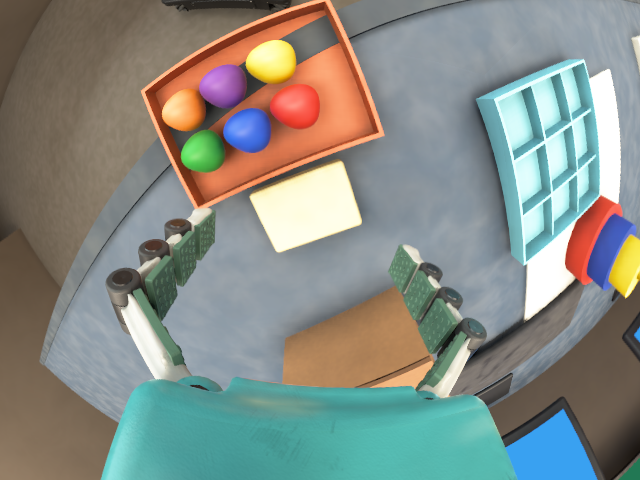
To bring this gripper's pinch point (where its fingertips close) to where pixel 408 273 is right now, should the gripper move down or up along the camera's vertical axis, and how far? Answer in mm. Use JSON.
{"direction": "down", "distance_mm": 18}

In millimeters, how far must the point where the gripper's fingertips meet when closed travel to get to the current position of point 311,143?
75

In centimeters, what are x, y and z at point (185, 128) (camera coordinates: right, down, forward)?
(-9.2, -7.6, 13.7)

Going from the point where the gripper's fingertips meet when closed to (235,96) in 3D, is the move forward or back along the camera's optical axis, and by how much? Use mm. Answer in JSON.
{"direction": "back", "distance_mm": 19}

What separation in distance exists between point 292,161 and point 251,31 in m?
0.105

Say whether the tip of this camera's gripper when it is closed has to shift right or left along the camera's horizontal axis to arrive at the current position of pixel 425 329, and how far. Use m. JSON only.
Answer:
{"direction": "right", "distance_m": 0.060}

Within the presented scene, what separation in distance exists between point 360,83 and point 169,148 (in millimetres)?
145

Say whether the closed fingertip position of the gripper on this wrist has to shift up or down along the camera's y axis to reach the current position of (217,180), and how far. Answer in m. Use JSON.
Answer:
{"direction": "up", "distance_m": 0.049}

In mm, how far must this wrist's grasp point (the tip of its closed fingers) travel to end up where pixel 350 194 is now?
54

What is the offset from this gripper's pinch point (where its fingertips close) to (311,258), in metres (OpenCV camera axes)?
(0.000, 0.015, 0.068)

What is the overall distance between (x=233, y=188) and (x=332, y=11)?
0.149 metres

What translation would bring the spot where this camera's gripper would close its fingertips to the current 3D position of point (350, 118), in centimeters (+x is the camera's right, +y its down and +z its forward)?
(3.0, -9.0, 1.2)

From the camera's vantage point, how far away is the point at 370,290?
238mm

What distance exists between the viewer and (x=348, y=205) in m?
0.181

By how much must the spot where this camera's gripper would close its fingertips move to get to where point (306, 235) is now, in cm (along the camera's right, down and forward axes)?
(-0.3, -0.5, 4.1)

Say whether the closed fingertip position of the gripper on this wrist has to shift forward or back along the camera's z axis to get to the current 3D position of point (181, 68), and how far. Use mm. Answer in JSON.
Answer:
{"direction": "back", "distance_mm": 24}

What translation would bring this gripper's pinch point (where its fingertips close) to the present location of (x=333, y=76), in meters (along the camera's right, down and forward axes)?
(0.017, -0.118, -0.003)

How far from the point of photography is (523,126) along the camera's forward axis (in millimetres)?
154

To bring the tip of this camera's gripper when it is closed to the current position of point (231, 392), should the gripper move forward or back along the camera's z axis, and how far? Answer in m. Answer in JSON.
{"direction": "back", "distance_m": 0.110}

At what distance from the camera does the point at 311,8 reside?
113 millimetres
